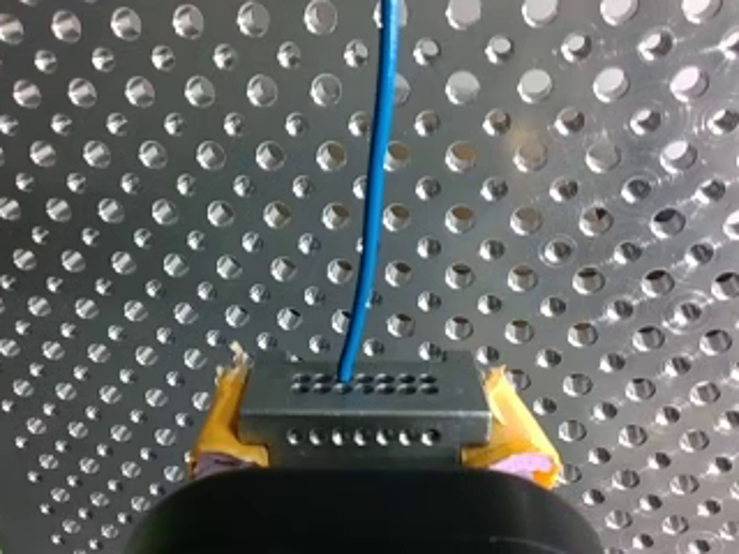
> Going by depth from the camera, is the surface at column 153, row 227 the nearer one relative to the surface at column 84, row 393? (yes/no)
yes
> Any idea how far the surface at column 259, row 278 is from the surface at column 153, row 227? Use mm. Roughly is fine.
Roughly 41 millimetres.
> Say whether the surface at column 262, row 188 is located less than 500 millimetres from the camera that shot this. (yes/no)
yes
> Give me the range from the camera to the surface at column 35, row 42. Use mm. Roughly is fine.
I'd say 218 millimetres.
